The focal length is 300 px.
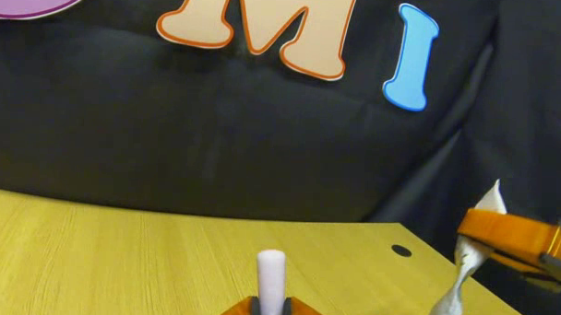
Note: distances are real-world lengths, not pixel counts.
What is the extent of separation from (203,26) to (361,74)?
320mm

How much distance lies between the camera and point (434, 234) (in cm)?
85.2

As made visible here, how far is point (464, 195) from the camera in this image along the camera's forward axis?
79.8 centimetres

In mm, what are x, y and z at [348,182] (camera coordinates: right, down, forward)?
(153, 63, 650)

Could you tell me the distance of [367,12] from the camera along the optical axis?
19.98 inches

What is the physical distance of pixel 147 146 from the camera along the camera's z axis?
43.1 centimetres

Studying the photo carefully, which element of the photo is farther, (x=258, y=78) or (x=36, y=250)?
(x=258, y=78)

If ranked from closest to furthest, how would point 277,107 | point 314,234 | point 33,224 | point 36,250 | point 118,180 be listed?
point 36,250, point 33,224, point 118,180, point 277,107, point 314,234

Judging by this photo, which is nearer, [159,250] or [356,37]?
[159,250]

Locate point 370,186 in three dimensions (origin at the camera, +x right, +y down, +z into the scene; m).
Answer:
(0.218, 0.077, 0.687)

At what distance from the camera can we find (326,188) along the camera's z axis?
630mm

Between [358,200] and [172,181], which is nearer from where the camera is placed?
[172,181]

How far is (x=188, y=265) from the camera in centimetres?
37.0

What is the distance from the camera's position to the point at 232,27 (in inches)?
16.29

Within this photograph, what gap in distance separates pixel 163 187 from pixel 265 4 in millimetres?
384

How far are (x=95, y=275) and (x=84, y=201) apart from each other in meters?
0.19

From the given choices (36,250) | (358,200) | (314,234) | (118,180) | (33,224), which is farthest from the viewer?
(358,200)

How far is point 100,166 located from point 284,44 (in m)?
0.37

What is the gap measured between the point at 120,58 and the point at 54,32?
118 millimetres

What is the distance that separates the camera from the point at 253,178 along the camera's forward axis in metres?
0.54

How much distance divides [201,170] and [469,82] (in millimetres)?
819

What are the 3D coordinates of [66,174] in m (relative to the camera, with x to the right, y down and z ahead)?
(-0.338, 0.023, 0.381)

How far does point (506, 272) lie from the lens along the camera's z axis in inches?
24.55
